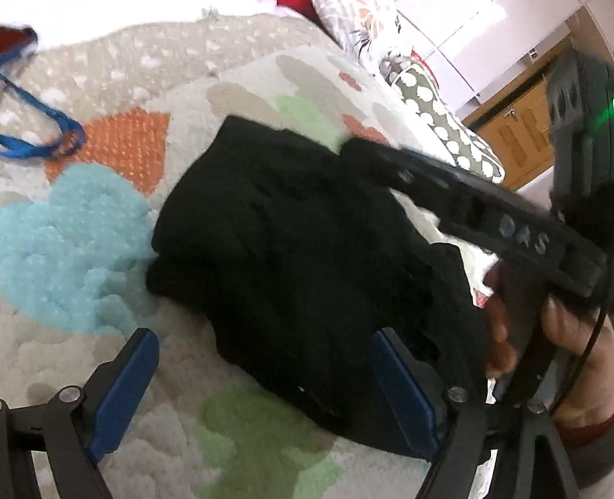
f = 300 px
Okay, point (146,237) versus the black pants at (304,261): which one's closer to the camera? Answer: Point (146,237)
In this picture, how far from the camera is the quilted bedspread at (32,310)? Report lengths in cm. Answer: 8.3 cm
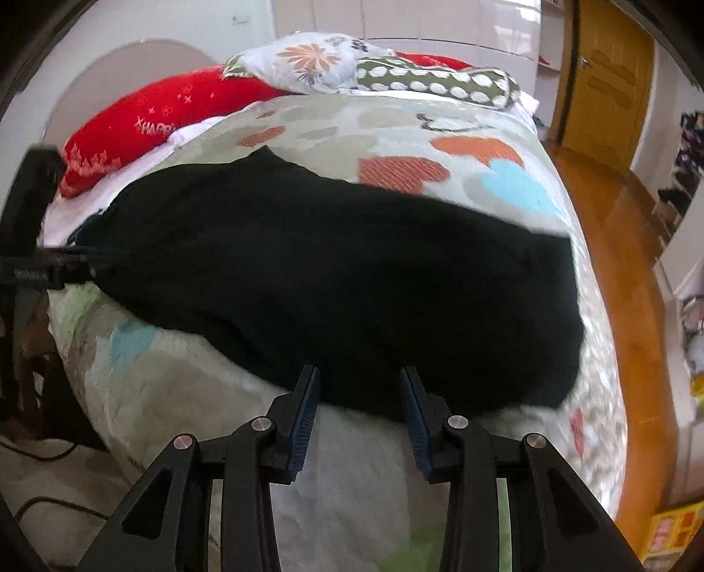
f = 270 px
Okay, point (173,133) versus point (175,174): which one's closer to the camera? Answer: Point (175,174)
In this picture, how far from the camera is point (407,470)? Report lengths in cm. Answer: 10.3 cm
